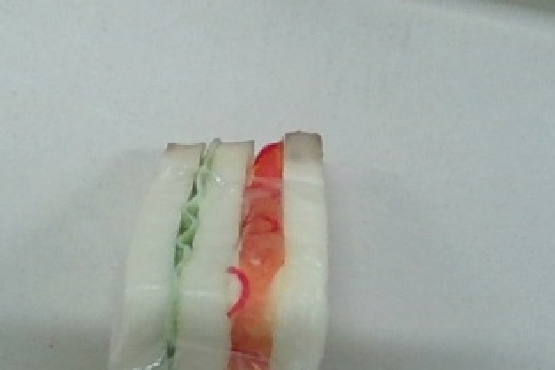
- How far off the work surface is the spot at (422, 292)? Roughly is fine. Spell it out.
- Zero centimetres.
